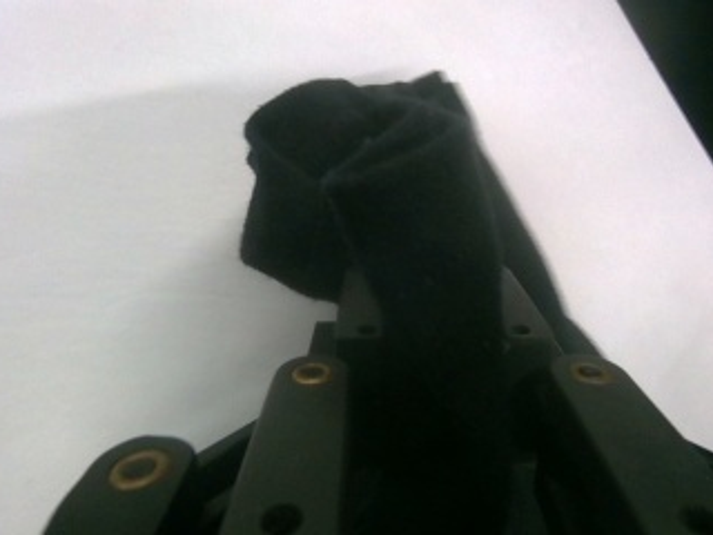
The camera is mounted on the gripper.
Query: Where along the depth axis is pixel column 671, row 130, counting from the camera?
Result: About 0.343 metres
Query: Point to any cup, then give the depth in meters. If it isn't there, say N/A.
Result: N/A
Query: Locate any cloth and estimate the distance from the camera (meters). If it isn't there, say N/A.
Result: column 395, row 210, 0.076 metres
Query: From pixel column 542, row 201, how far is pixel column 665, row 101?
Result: About 0.181 metres
